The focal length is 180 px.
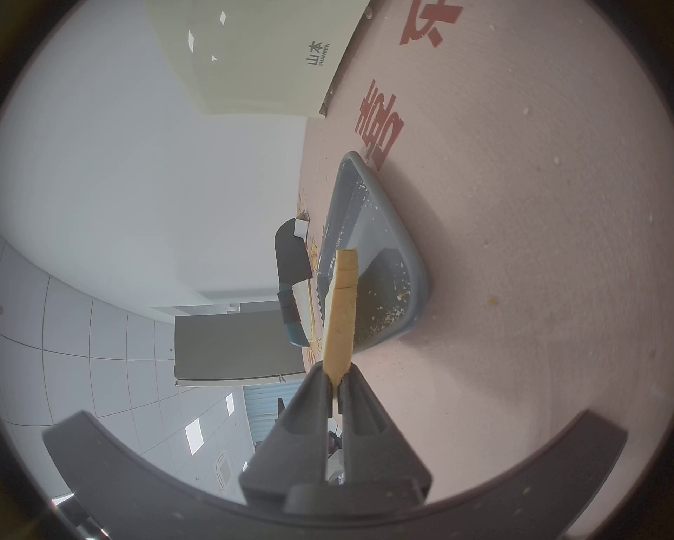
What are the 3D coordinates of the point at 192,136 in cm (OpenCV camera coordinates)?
(-34.9, -31.9, 30.4)

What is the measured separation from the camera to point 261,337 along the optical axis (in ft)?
3.733

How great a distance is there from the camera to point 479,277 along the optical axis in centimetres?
4.2

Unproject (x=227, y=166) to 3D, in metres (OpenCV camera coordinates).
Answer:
(-0.307, -0.286, 0.420)

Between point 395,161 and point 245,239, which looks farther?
point 245,239

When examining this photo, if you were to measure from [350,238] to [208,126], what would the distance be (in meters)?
0.460

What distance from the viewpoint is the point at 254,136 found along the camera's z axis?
359mm

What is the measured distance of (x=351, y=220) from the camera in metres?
0.133

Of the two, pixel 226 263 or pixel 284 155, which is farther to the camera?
pixel 226 263

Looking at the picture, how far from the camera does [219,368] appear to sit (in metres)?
0.981

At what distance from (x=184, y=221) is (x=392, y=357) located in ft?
2.599

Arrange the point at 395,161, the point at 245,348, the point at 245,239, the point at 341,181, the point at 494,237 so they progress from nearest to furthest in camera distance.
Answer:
the point at 494,237 → the point at 395,161 → the point at 341,181 → the point at 245,239 → the point at 245,348

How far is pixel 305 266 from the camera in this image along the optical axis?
13.92 inches

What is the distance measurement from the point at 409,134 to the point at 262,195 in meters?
0.593

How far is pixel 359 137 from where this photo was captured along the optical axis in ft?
0.362

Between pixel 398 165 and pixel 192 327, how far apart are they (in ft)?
4.886

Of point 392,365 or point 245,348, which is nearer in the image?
point 392,365

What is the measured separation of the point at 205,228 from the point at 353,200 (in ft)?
2.426

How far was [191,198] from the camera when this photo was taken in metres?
0.472

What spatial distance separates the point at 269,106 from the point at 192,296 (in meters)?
1.600

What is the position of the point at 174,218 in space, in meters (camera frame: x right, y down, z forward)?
(-0.604, -0.186, 0.521)

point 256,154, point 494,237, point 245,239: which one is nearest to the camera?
point 494,237

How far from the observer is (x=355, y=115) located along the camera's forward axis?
11.2 centimetres
